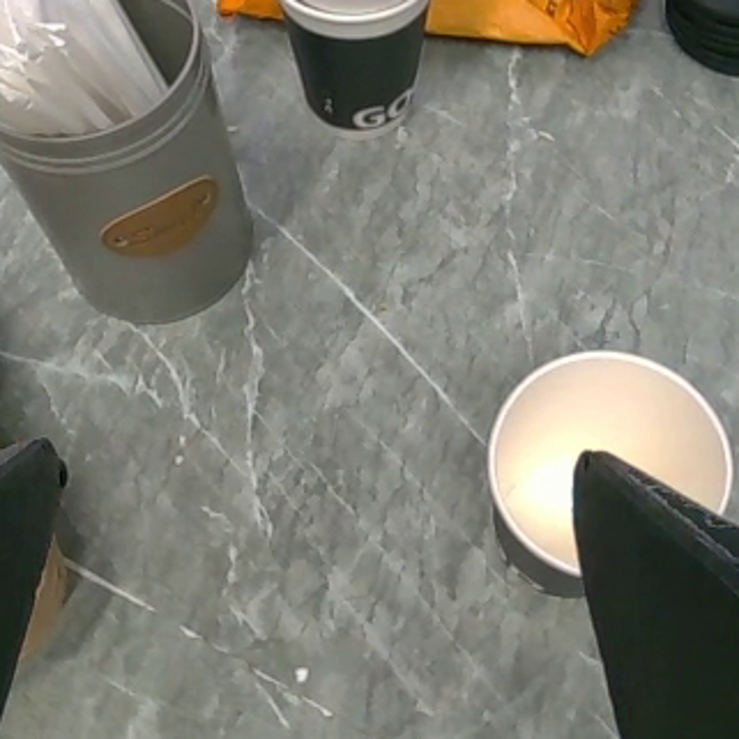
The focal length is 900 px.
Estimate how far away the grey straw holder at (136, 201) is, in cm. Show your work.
Actual size ≈ 9.7 cm
Opposite edges: (29, 207), (215, 91)
Size in the image = √((215 − 29)² + (207 − 91)²) = 219 px
Distance from the camera = focal length × actual size ÷ size in the image = 900 × 9.7 ÷ 219 = 39.9 cm
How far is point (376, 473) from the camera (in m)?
0.45
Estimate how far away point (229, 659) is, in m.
0.41
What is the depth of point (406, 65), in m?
0.48
